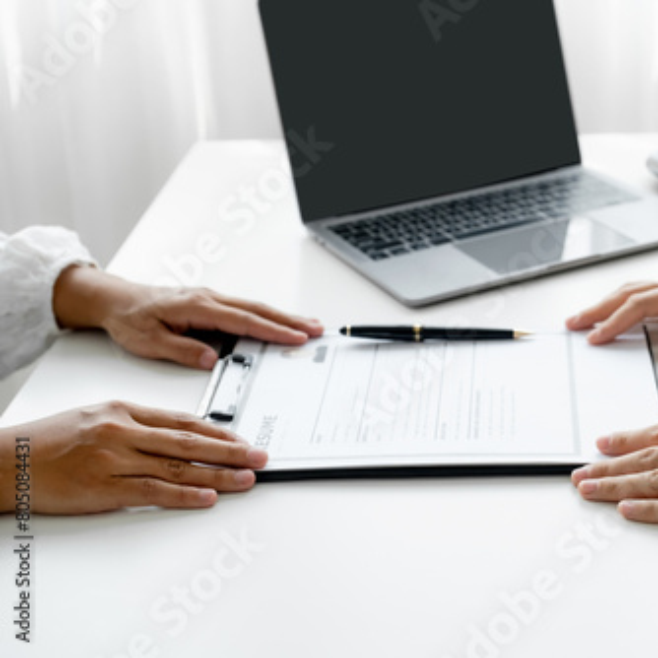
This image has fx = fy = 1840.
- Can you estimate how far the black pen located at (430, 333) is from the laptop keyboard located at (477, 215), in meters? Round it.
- 0.23 m.
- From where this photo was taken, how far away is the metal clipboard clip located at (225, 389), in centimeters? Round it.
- 131 cm.
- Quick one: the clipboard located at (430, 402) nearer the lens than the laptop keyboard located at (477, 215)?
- Yes.
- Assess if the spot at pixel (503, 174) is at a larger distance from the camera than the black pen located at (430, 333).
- Yes.
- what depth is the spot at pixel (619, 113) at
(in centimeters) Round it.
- 200 cm.
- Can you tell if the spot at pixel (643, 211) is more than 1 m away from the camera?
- Yes.
